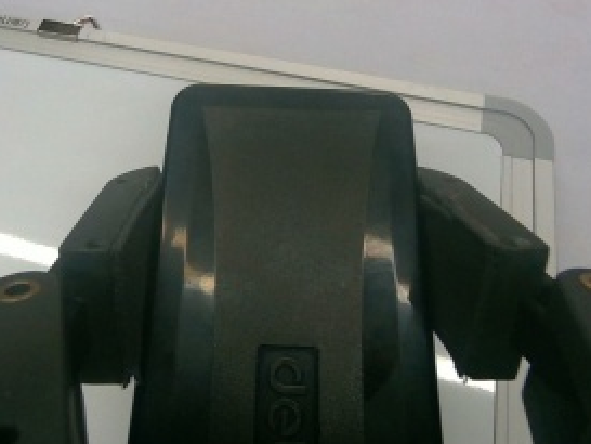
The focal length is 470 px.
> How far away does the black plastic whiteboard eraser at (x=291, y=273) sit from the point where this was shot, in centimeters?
7.5 cm
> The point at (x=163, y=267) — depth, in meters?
0.077 m
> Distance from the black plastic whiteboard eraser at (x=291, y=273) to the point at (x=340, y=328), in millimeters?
11 mm
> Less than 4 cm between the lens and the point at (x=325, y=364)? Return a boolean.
false
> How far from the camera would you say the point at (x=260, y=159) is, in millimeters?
83 mm
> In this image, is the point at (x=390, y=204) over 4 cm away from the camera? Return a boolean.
true
